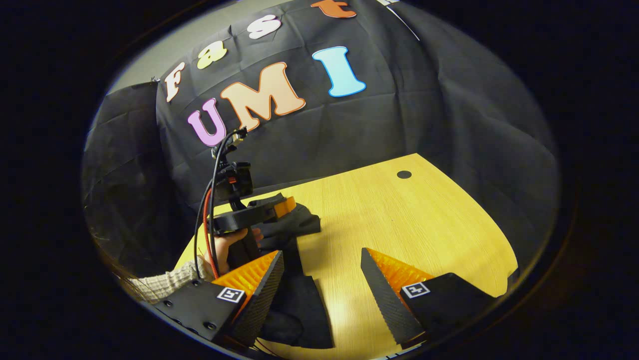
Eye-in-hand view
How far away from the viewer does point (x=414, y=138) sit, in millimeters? 607 millimeters.
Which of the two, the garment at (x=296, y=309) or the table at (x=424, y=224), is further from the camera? The table.
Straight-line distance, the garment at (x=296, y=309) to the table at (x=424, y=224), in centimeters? 37.1 centimeters.
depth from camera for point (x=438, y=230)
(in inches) 12.3 inches.
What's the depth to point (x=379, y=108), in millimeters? 566 millimeters.
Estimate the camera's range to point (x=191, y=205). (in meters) 1.006 meters.
